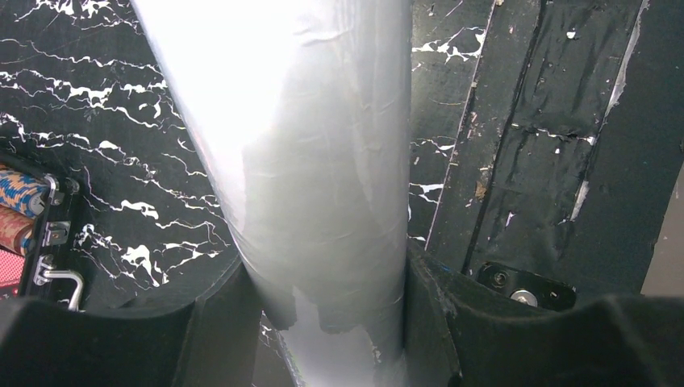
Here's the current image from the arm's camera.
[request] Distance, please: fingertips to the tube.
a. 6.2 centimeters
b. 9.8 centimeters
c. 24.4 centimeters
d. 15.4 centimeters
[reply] b. 9.8 centimeters
